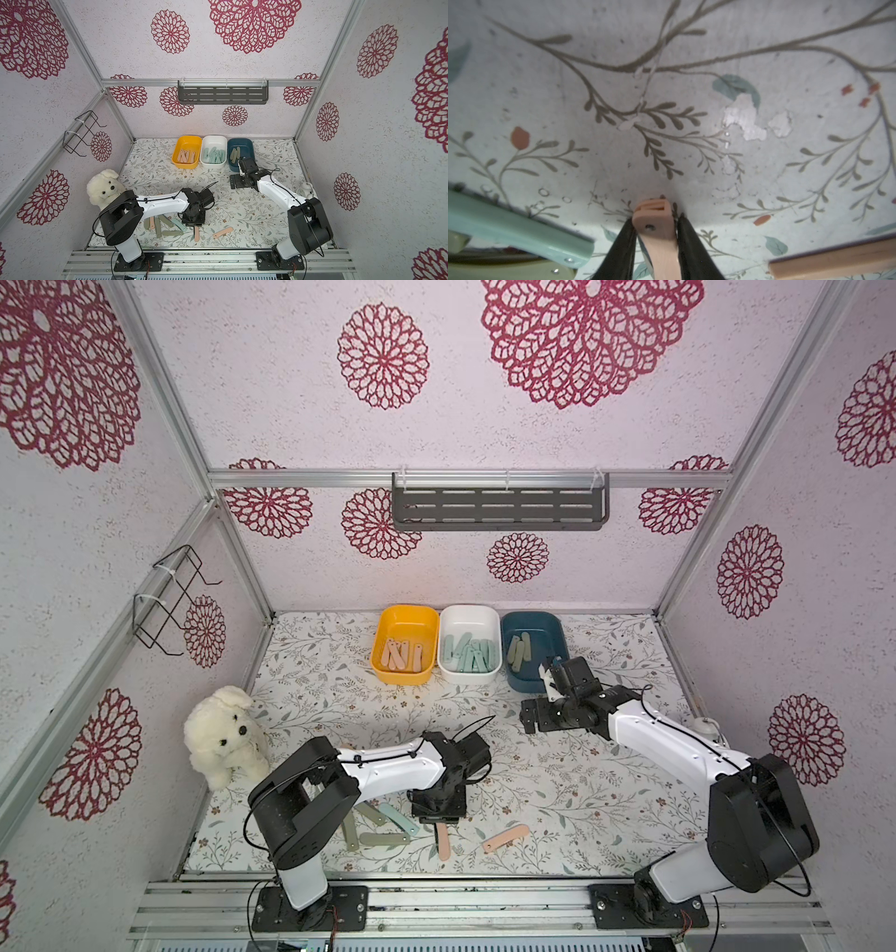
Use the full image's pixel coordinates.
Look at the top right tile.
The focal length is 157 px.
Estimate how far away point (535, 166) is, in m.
0.07
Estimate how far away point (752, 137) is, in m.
0.07
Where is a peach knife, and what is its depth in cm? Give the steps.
Position in the image: (659, 242)
Opposite edges: (642, 242), (676, 237)
Apparent size = sqrt((676 - 642)^2 + (242 - 237)^2) = 34 px
Physical size: about 1.9 cm
Distance from the camera = focal length * physical size / apparent size = 157 * 1.9 / 34 = 8.8 cm
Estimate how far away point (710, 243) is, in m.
0.10
